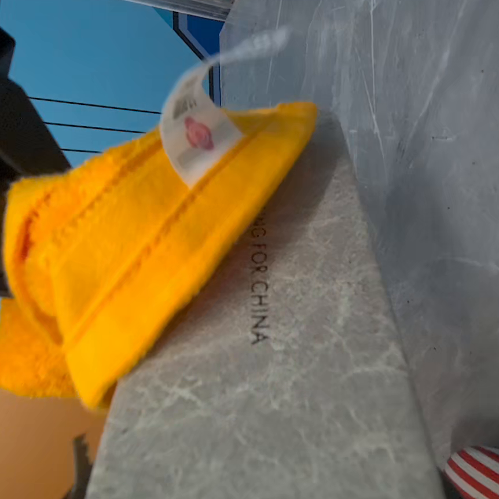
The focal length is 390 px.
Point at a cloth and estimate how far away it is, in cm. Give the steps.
Location: (141, 246)
Endpoints: (64, 174), (204, 284)
Size in the image = √((204 − 64)² + (284 − 174)²) = 178 px
Physical size ≈ 4.4 cm
Depth = focal length × physical size ÷ size in the image = 390 × 4.4 ÷ 178 = 9.6 cm
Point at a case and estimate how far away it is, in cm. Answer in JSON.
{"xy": [260, 450], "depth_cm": 7.5}
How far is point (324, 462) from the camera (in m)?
0.072
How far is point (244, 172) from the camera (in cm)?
10.5
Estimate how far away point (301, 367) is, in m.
0.086
